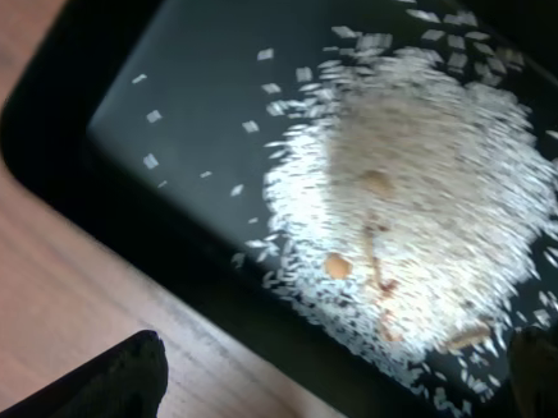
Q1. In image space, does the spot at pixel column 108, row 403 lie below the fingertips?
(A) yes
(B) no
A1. (A)

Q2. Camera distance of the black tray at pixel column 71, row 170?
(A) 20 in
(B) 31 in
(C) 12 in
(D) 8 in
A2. (D)

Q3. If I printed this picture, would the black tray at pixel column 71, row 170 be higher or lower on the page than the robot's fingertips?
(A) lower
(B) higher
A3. (B)

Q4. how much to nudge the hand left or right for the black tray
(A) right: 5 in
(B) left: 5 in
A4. (B)

